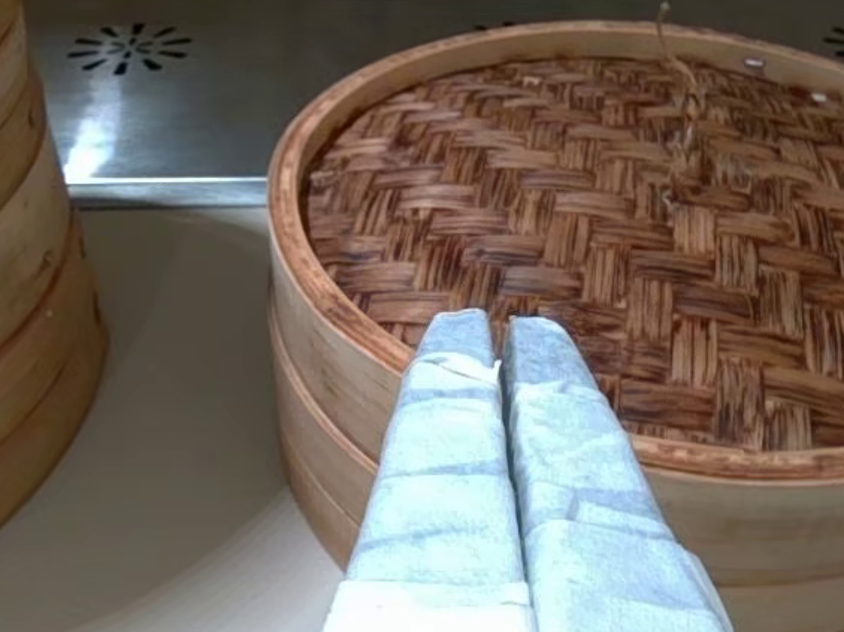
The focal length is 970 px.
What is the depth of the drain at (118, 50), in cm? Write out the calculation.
Real span ≈ 7.6 cm
Opposite edges: (68, 57), (192, 41)
Span in the image = √((192 − 68)² + (57 − 41)²) = 125 px
Depth = focal length × real span / span in the image = 970 × 7.6 / 125 = 59.0 cm
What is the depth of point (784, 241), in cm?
30.0
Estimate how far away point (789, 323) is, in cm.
27.6
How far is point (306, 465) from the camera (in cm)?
33.8
